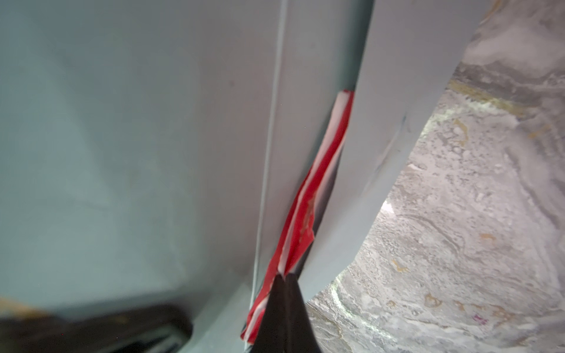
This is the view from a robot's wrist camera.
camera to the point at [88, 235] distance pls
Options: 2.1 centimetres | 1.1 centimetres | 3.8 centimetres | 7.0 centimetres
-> 3.8 centimetres
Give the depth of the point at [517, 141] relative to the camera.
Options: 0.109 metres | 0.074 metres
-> 0.109 metres
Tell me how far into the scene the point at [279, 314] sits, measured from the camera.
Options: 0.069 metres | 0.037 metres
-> 0.069 metres
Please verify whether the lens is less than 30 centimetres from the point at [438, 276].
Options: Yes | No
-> Yes
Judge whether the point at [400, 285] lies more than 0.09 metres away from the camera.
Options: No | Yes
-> Yes
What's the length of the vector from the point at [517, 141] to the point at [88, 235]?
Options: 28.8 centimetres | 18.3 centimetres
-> 18.3 centimetres
